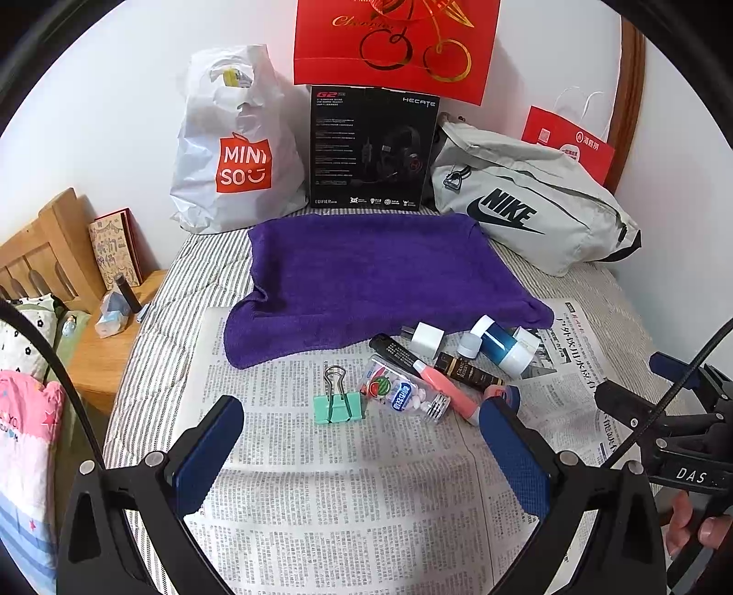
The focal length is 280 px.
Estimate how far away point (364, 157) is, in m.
0.427
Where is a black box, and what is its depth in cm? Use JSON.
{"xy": [371, 146], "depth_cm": 41.2}
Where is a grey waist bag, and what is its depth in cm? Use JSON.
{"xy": [526, 211], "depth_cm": 38.7}
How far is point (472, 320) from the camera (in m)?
0.305
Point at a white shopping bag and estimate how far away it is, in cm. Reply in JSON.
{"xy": [228, 151], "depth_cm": 32.5}
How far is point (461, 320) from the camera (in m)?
0.301
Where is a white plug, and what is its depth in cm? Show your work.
Pixel: (428, 338)
Edge pixels: (415, 352), (426, 324)
Apparent size = √((426 - 415)² + (352 - 324)²) = 30 px
Real size ≈ 3.1 cm
Distance = focal length · real size / apparent size = 280 · 3.1 / 30 = 28.9 cm
